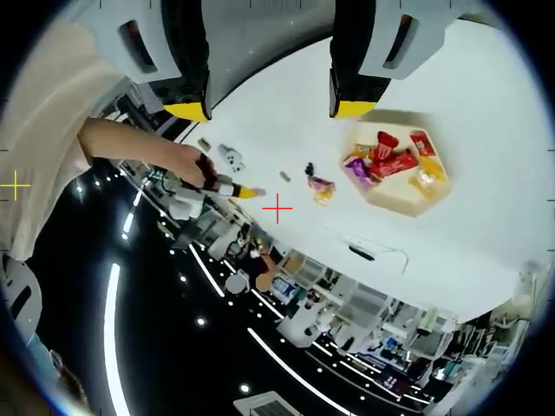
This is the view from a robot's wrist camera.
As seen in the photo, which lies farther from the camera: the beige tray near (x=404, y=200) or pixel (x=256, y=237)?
Pixel (x=256, y=237)
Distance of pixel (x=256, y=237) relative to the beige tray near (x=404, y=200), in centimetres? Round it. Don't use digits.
One hundred fifty-two centimetres
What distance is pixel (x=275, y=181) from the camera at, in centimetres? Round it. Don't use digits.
Sixty-eight centimetres
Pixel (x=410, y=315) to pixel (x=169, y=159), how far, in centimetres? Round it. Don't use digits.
Two hundred seventy-four centimetres
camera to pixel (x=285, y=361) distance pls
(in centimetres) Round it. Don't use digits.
Three hundred fifty-nine centimetres
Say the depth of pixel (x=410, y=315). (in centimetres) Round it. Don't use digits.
One hundred fifty-three centimetres
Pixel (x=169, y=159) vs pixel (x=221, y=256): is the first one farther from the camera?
Nope
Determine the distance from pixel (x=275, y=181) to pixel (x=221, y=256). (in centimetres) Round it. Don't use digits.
Five hundred seventeen centimetres
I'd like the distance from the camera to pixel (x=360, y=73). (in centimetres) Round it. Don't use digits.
Six centimetres
